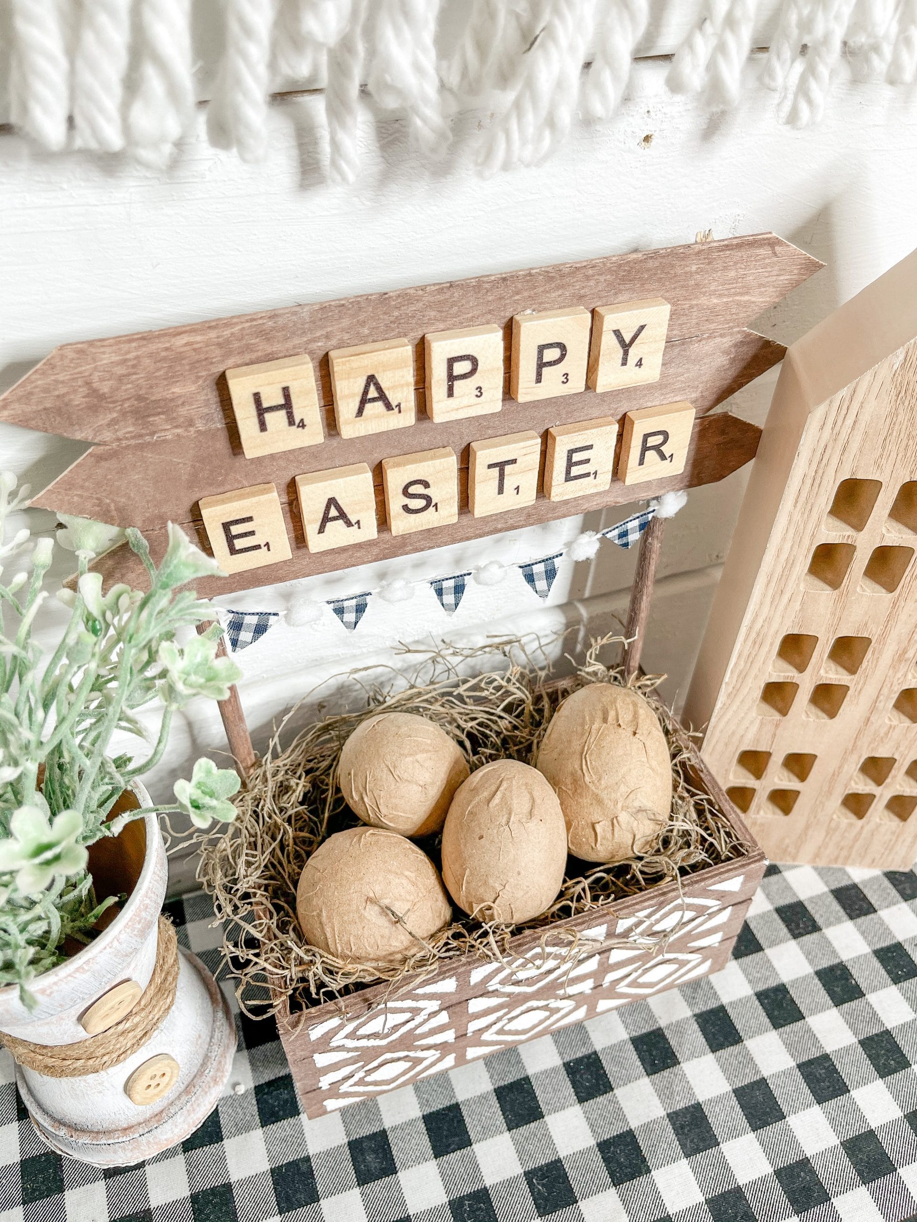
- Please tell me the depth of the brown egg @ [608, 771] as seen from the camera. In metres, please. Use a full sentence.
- Measured from the camera, the brown egg @ [608, 771] is 0.292 metres away.
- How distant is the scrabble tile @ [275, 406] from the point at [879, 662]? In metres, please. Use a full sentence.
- The distance separating the point at [879, 662] and the scrabble tile @ [275, 406] is roughly 0.172 metres.
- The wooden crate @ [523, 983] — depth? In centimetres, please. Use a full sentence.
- The distance between the lens and the wooden crate @ [523, 983] is 28.7 centimetres.
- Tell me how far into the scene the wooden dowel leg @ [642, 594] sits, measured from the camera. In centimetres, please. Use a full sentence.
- The wooden dowel leg @ [642, 594] lies at roughly 31.4 centimetres from the camera.
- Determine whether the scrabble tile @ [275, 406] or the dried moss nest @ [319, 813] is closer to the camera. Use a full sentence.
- Of the scrabble tile @ [275, 406] and the dried moss nest @ [319, 813], the one in front from the camera's view is the scrabble tile.
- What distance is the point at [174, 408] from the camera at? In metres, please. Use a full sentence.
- Looking through the camera, the point at [174, 408] is about 0.232 metres away.
